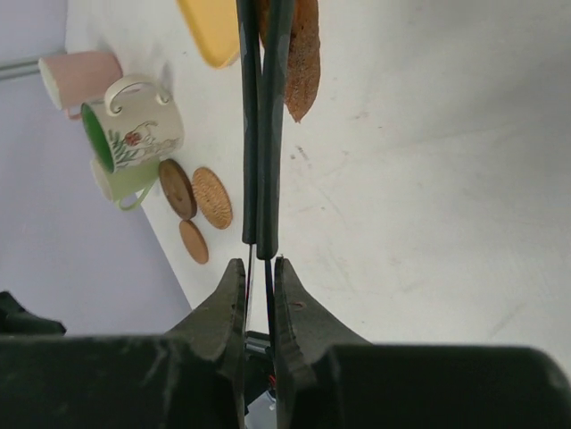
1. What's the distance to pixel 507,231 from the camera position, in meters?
0.259
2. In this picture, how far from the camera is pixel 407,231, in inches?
12.7
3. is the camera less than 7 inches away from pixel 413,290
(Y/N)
N
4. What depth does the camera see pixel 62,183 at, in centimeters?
83.4
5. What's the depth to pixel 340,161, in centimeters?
34.7
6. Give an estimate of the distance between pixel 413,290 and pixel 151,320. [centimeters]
71.9
